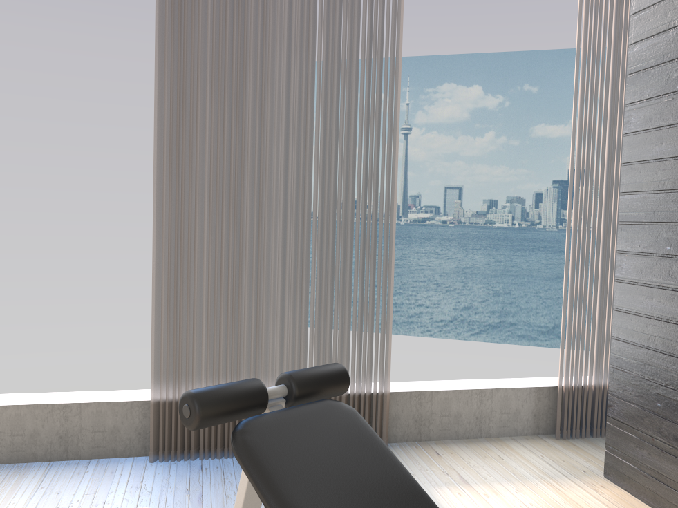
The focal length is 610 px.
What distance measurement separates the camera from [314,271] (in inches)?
112

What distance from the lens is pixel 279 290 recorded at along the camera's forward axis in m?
2.82

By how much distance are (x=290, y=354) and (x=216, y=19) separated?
1.54 m

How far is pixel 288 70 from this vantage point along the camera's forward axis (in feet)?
9.18

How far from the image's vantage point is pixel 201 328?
279cm

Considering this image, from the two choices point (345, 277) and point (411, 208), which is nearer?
point (345, 277)

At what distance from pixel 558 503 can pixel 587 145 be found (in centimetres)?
176

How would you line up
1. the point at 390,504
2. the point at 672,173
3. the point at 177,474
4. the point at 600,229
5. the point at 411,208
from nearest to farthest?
the point at 390,504, the point at 672,173, the point at 177,474, the point at 600,229, the point at 411,208

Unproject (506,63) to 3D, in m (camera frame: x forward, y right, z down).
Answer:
(30.64, 8.36, -9.53)

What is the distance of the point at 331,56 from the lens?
2815 mm

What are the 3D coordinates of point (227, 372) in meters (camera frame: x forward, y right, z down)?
(2.79, -0.51, 0.54)

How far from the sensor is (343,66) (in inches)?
111

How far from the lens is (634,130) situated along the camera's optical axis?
258 centimetres

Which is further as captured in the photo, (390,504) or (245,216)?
(245,216)

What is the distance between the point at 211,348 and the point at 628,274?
1853mm

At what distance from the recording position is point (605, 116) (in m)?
3.14

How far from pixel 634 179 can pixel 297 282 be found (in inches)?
60.1

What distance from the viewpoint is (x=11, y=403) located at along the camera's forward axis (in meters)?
2.70

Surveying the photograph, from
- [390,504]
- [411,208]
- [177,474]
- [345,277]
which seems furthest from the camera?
[411,208]

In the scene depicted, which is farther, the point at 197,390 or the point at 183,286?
the point at 183,286

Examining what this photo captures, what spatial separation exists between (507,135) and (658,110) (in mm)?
29721

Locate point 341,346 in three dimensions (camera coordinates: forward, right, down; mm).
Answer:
(2930, 13, 443)

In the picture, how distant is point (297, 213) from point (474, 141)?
97.8ft
